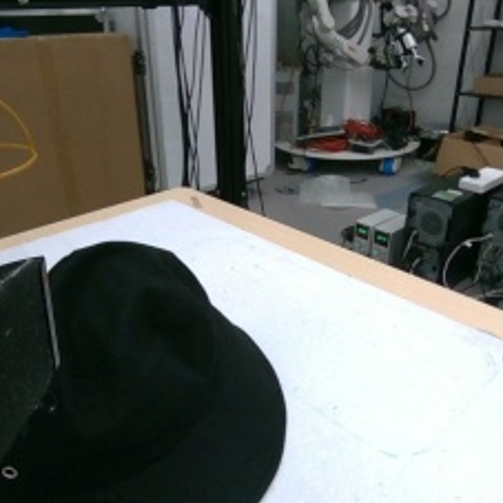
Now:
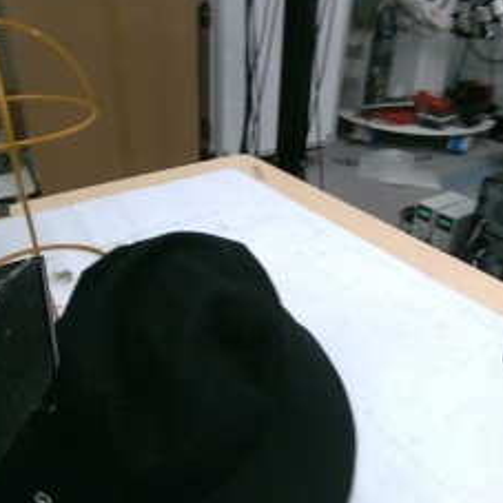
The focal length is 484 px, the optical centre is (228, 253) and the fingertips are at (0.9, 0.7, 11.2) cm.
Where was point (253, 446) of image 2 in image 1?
[192, 419]
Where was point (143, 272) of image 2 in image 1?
[83, 275]
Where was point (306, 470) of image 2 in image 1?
[242, 439]
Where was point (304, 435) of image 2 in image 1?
[238, 410]
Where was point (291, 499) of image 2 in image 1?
[229, 463]
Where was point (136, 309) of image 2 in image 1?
[79, 304]
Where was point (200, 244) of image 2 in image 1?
[131, 251]
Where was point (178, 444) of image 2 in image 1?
[123, 413]
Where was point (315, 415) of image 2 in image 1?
[248, 393]
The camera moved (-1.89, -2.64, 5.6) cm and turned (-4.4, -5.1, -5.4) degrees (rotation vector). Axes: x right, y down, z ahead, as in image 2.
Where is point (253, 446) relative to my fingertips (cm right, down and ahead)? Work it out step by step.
Same point in image 1: (192, 419)
Lens distortion: small
Corrected for the turn = (192, 419) rotated by (4.4, 5.1, 5.4) degrees = (222, 376)
Shift in y = 376 - 446 = -70 px
Pixels from centre = 376 - 253 = 123 px
Depth = (focal length · move down - pixels from centre · move ahead) / shift = (484 · (-2.64) - 123 · 5.6) / (-70) = (-1277.76 - 688.8) / (-70) = -1966.56 / (-70) = 28.1 cm
Right of the camera = (x - centre x) · depth / focal length = (253 - 228) · 28.1 / 484 = 1.5 cm
Down from the camera = (y - centre y) · depth / focal length = (446 - 253) · 28.1 / 484 = 11.2 cm
From the fingertips = (right, down, depth) - fingertips = (1.5, 11.2, 28.1) - (0.9, 0.7, 11.2) = (0.6, 10.5, 16.9) cm
Between the fingers? no
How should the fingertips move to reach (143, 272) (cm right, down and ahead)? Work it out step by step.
Same point in image 1: (83, 275)
Lens distortion: small
Corrected for the turn = (83, 275) rotated by (4.4, 5.1, 5.4) degrees = (129, 226)
Shift in y = 226 - 272 = -46 px
Pixels from centre = 226 - 253 = -27 px
Depth = (focal length · move down - pixels from centre · move ahead) / shift = (484 · (-2.64) - (-27) · 5.6) / (-46) = (-1277.76 - (-151.2)) / (-46) = -1126.56 / (-46) = 24.5 cm
Right of the camera = (x - centre x) · depth / focal length = (143 - 228) · 24.5 / 484 = -4.3 cm
Down from the camera = (y - centre y) · depth / focal length = (272 - 253) · 24.5 / 484 = 1.0 cm
From the fingertips = (right, down, depth) - fingertips = (-4.3, 1.0, 24.5) - (0.9, 0.7, 11.2) = (-5.2, 0.3, 13.3) cm
Between the fingers? no
